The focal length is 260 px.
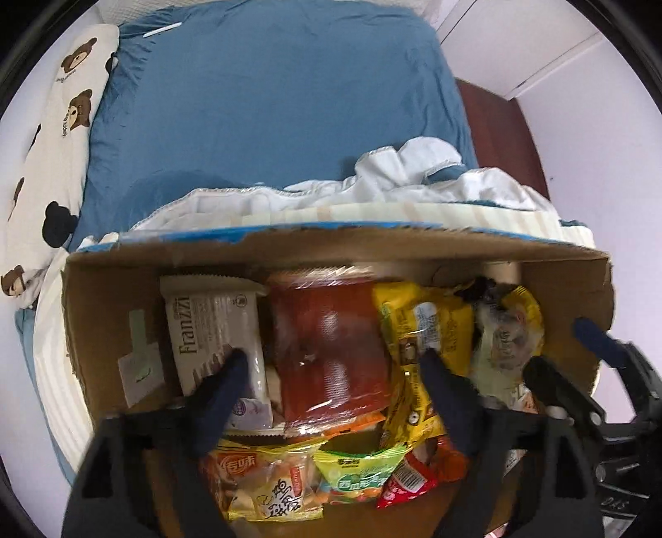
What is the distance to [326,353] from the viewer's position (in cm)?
15.5

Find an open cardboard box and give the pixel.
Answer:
(331,248)

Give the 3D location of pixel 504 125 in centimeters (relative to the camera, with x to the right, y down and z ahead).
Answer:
(121.5, -109.0, 125.1)

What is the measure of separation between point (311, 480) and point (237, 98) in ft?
2.958

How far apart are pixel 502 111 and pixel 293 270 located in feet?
6.809

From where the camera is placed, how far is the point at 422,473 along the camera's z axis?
17.1 cm

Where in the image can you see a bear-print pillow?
(49, 145)

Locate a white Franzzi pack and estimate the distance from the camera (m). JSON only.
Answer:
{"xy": [214, 331], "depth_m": 0.139}

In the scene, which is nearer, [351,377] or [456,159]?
[351,377]

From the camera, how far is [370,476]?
16.4 cm

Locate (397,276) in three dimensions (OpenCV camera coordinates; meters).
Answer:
(0.048, -0.002, 0.186)

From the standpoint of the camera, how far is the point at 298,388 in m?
0.152

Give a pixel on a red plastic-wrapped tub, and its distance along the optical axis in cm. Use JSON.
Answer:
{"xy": [331, 344], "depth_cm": 15.6}

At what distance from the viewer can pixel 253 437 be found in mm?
153

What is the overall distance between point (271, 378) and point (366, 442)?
11.4 cm

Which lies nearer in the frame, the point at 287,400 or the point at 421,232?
the point at 421,232

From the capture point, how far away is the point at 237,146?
620 mm

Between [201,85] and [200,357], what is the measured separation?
875 mm

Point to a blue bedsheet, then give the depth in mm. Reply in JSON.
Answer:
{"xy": [268, 104], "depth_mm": 629}

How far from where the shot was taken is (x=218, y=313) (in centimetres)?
13.9

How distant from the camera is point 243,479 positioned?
5.09 inches

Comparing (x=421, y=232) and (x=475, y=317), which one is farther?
(x=475, y=317)
